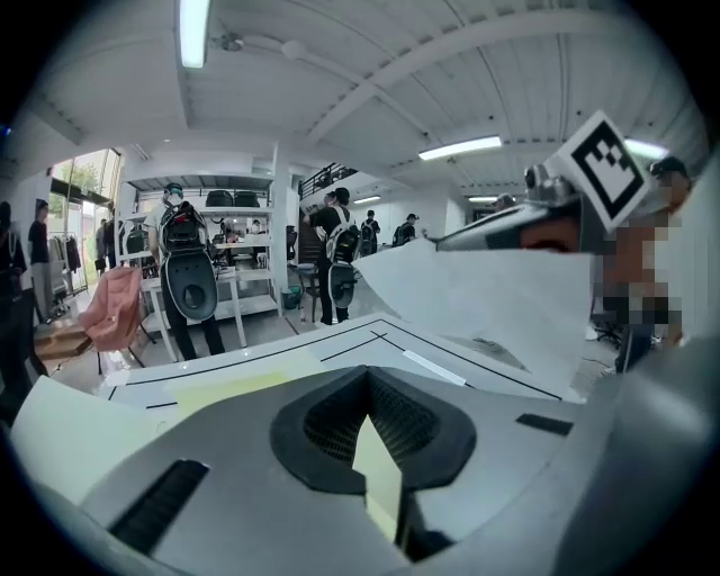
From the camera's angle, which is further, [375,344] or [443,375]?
[375,344]

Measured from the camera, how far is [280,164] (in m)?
2.020

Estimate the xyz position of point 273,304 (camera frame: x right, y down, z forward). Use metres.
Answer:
(-1.246, 0.257, 2.181)

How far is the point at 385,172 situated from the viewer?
3333 mm

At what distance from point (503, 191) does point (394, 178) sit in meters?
2.771

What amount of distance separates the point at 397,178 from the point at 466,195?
7.212 ft

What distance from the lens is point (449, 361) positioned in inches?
13.50

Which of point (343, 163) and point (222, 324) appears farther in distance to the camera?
point (343, 163)

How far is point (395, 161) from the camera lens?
3018mm

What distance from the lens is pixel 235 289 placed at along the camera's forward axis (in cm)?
132.2

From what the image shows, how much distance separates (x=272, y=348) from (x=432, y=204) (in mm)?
4660

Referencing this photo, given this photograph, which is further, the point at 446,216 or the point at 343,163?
the point at 446,216

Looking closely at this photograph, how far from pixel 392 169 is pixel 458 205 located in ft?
7.195

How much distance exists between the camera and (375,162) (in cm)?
311.2

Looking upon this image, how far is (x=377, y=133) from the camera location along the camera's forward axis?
6.909 feet

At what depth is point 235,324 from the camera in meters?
1.804

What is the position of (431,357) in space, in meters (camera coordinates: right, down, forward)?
(0.156, 0.166, 0.360)

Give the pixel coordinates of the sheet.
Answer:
(483,303)
